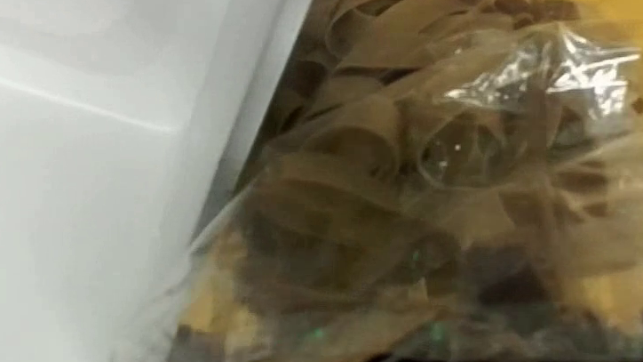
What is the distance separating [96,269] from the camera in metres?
0.278

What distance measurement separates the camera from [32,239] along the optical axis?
0.279 m

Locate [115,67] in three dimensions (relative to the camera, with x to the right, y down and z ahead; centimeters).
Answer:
(-9.6, -5.3, 32.2)

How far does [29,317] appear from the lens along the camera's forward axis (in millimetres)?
251

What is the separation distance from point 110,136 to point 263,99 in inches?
8.13

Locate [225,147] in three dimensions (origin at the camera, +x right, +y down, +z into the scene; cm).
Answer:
(-2.2, -0.8, 15.6)

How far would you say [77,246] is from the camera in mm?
284

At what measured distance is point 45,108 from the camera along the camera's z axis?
1.083 feet

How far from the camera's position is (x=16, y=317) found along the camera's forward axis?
249 mm

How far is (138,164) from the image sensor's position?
1.077 feet

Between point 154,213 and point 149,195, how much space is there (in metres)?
0.010

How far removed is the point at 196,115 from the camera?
1.092 ft

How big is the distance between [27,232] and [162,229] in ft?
0.177

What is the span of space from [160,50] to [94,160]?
60 mm

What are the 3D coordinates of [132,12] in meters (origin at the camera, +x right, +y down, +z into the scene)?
(-0.082, -0.074, 0.305)

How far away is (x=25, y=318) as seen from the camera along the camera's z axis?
250mm
